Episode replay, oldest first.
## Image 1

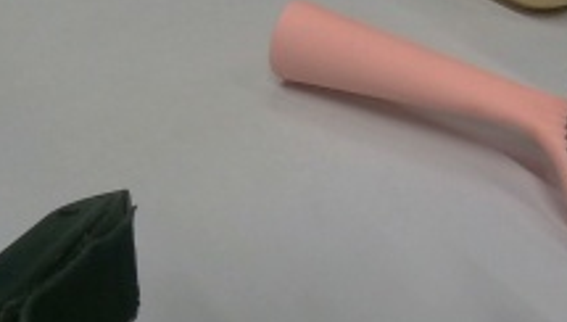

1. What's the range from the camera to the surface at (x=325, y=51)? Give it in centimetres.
20.7 cm
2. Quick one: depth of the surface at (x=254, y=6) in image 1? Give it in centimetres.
27.7 cm
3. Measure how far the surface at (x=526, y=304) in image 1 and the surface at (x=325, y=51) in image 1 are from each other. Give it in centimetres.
10.8 cm
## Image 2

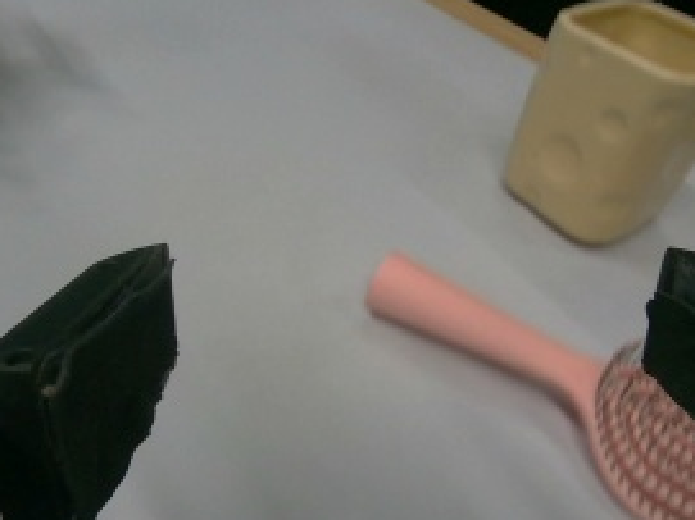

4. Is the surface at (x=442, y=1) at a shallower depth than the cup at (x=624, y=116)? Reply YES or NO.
NO
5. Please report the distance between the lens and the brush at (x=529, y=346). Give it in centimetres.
24.2 cm
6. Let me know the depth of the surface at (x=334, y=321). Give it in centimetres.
27.0 cm
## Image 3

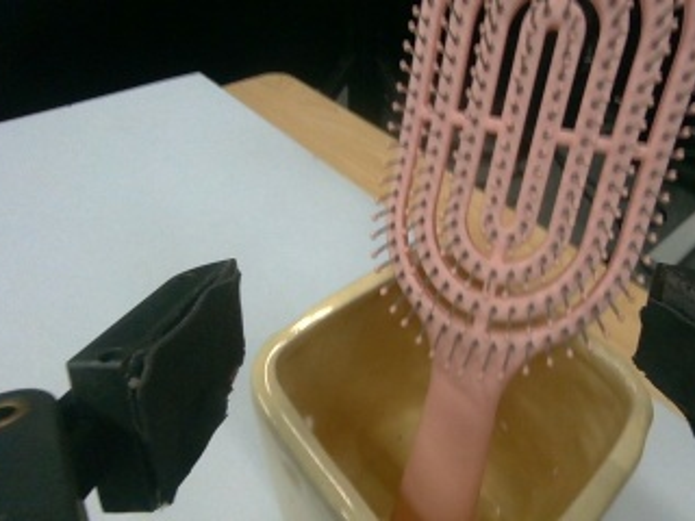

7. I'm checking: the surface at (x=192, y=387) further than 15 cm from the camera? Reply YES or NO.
NO
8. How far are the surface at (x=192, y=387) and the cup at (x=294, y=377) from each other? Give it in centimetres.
6.1 cm
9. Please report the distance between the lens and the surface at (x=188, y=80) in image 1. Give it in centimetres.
23.1 cm
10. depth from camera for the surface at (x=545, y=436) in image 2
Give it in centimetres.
23.8 cm
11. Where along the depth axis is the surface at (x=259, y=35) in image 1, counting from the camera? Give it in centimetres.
25.7 cm
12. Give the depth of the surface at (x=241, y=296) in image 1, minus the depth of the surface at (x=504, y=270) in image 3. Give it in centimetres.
4.3 cm
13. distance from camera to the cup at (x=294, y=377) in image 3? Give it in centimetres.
13.3 cm
